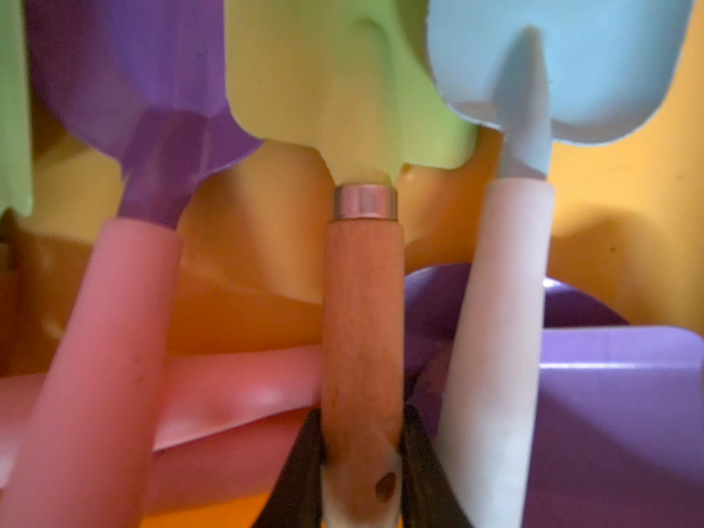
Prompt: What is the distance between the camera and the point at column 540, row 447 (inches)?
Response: Approx. 3.7 inches

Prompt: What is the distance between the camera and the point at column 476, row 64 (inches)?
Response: Approx. 3.1 inches

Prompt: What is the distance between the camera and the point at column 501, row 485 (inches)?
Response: Approx. 2.6 inches

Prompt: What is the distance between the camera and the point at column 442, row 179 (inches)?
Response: Approx. 3.6 inches

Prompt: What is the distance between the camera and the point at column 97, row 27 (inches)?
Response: Approx. 2.9 inches

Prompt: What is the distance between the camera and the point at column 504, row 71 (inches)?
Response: Approx. 3.0 inches

